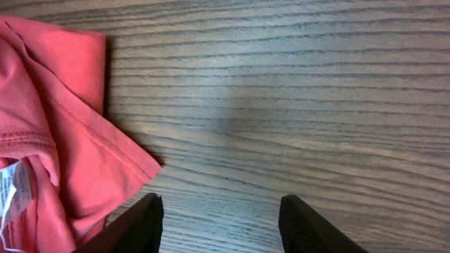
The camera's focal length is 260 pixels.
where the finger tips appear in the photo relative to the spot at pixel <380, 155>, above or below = below
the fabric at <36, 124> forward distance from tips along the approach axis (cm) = 7.1
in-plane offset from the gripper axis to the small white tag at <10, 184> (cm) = 13.3 left / 3.7 down
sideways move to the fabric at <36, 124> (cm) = 11.6 left
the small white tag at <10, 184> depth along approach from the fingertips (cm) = 5.6
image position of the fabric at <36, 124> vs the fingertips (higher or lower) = higher
